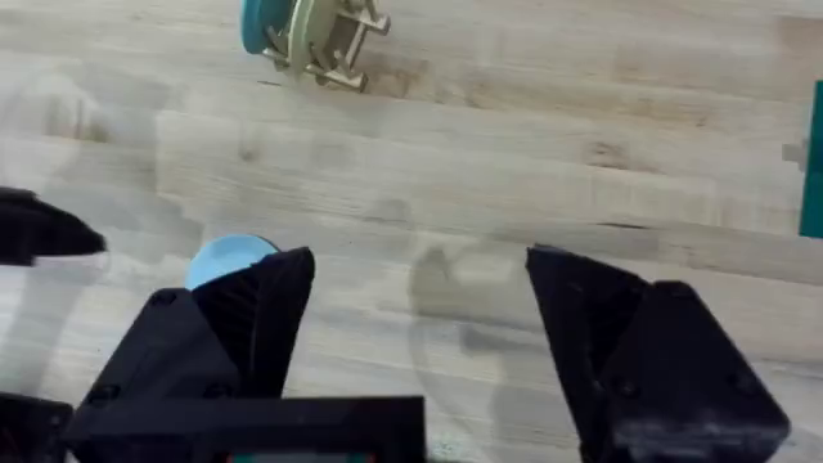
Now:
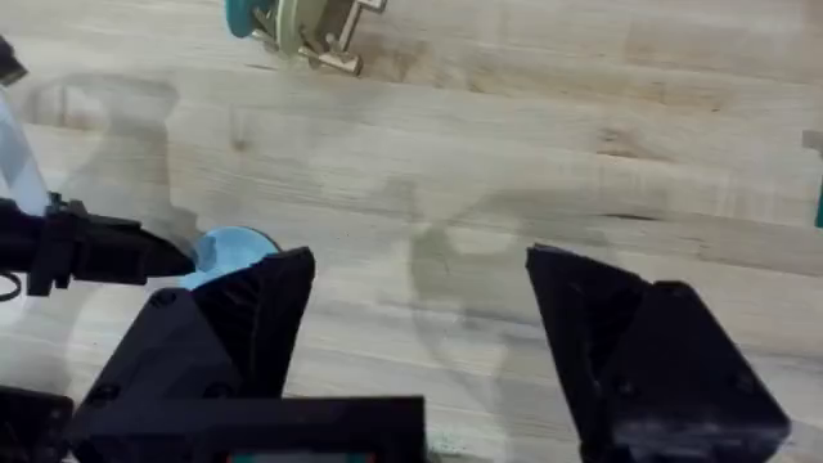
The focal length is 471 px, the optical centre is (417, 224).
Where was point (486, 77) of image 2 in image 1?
[483, 94]
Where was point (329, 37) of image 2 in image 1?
[337, 54]
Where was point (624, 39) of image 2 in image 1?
[612, 59]
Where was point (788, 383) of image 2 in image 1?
[781, 389]
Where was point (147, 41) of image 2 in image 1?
[162, 59]
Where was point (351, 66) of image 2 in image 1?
[356, 82]
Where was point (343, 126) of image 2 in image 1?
[348, 139]
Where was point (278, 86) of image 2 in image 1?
[286, 101]
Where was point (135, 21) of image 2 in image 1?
[152, 40]
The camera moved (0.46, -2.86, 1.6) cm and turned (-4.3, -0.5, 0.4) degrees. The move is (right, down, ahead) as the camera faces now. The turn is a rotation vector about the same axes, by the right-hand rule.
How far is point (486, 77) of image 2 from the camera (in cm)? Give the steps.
Same point in image 1: (483, 94)
Lens distortion: small
With the camera's turn undone = (483, 94) rotated by (4.3, 0.5, -0.4) degrees = (488, 54)
Disparity in y = 54 − 77 = -23 px
Pixels from centre = 54 − 224 = -170 px
Depth = (focal length × move down − pixels from centre × move ahead) / disparity = (471 × (-2.86) − (-170) × 1.6) / (-23) = (-1347.06 − (-272)) / (-23) = -1075.06 / (-23) = 46.7 cm
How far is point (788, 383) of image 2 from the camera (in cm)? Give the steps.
Same point in image 1: (781, 389)
Lens distortion: small
With the camera's turn undone = (781, 389) rotated by (4.3, 0.5, -0.4) degrees = (780, 349)
Disparity in y = 349 − 383 = -34 px
Pixels from centre = 349 − 224 = 125 px
Depth = (focal length × move down − pixels from centre × move ahead) / disparity = (471 × (-2.86) − 125 × 1.6) / (-34) = (-1347.06 − 200) / (-34) = -1547.06 / (-34) = 45.5 cm
